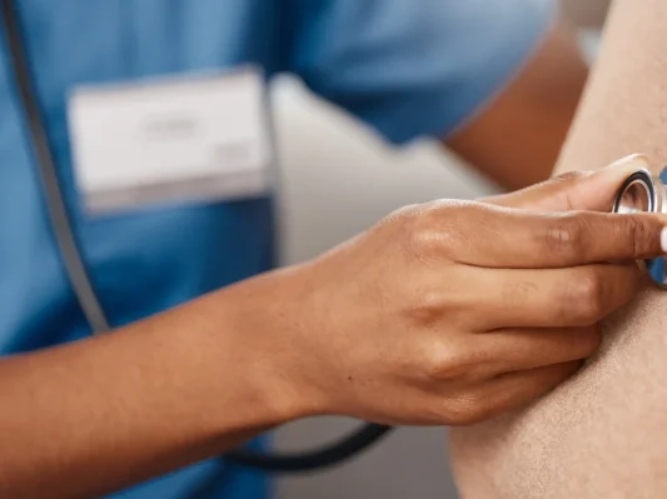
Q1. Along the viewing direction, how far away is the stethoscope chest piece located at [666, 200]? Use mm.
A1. approximately 407 millimetres

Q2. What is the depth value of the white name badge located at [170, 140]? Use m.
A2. approximately 0.651 metres

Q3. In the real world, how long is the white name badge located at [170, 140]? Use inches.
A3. approximately 3.7 inches

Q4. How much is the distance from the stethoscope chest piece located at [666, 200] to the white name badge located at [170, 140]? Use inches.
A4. approximately 12.2 inches

